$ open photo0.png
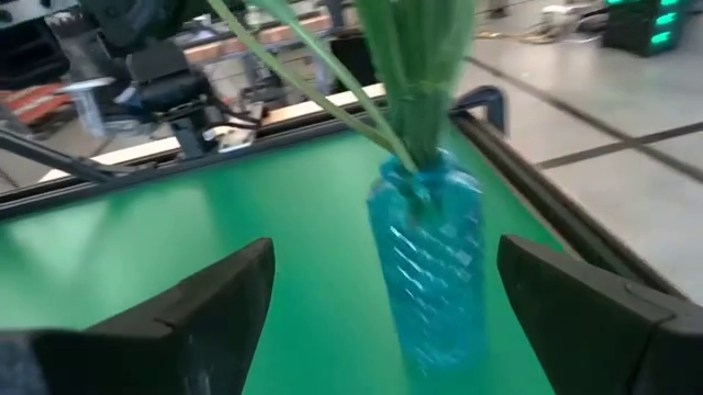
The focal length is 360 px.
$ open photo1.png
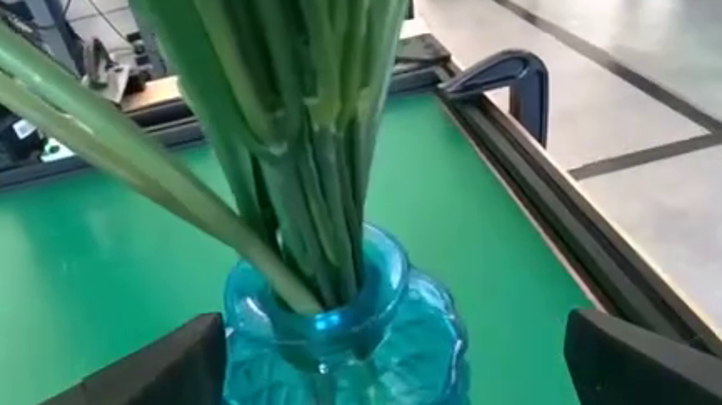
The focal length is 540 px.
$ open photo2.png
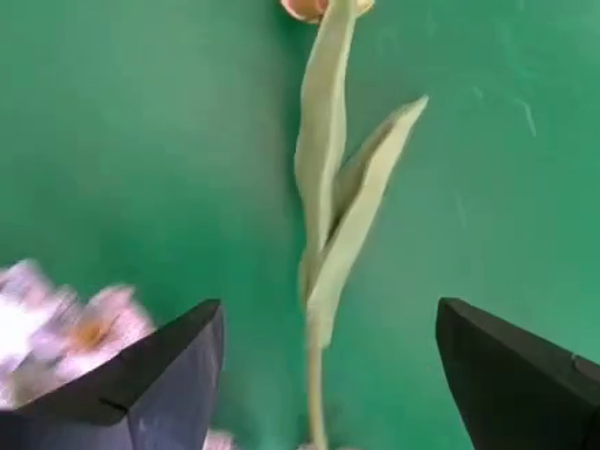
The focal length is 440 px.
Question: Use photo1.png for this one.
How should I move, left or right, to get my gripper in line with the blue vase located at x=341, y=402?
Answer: left

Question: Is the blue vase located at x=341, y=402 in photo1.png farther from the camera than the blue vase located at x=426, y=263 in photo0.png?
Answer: no

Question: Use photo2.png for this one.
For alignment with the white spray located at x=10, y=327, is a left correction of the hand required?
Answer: yes

